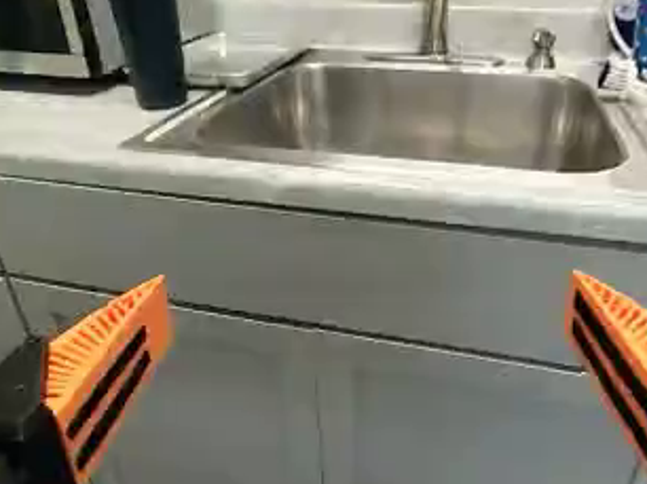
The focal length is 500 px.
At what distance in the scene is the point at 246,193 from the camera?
0.554m

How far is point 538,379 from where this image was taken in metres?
0.571

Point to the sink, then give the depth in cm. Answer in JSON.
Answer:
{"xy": [411, 115], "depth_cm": 92.0}

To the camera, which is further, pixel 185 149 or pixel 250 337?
pixel 250 337

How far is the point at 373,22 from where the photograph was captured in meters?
0.983

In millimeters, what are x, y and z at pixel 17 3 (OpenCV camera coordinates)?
(-454, -356, 746)

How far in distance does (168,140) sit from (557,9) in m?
0.746

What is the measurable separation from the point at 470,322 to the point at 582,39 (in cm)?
65.7

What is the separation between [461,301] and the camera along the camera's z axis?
544mm

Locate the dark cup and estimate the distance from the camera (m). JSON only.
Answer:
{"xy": [146, 45], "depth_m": 0.674}

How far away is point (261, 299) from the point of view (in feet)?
2.066

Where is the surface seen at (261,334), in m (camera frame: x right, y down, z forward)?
(-0.077, 0.114, 0.662)

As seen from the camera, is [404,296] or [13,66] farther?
[13,66]

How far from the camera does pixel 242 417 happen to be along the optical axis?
77.0cm

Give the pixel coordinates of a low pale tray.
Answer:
(235,62)

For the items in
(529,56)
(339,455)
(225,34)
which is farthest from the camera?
(225,34)

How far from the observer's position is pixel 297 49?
38.46 inches

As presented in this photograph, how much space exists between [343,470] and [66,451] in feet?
2.293

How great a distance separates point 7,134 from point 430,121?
0.659 meters

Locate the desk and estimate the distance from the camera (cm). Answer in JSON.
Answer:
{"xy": [305, 184], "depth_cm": 52.9}

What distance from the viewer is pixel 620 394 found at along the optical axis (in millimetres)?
144
